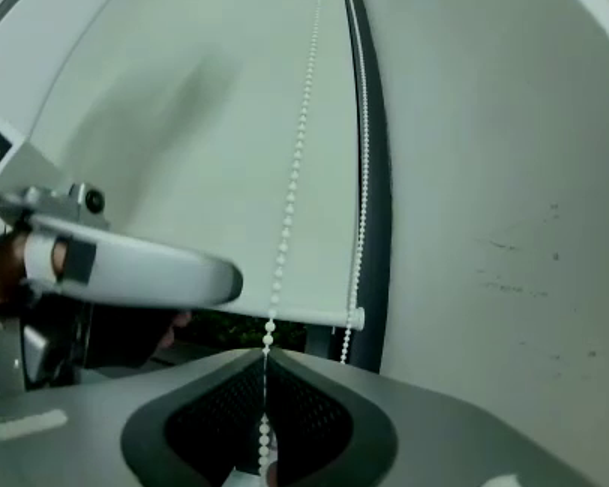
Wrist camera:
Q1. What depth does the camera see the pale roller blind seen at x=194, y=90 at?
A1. 0.250 metres

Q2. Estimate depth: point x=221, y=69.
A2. 0.259 metres

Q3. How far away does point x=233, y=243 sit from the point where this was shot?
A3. 0.227 metres

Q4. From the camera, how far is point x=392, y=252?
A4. 0.244 metres

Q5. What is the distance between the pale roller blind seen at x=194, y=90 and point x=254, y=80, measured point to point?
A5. 0.083 metres

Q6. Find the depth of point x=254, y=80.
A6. 0.259 metres

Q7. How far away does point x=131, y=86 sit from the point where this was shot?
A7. 0.246 metres

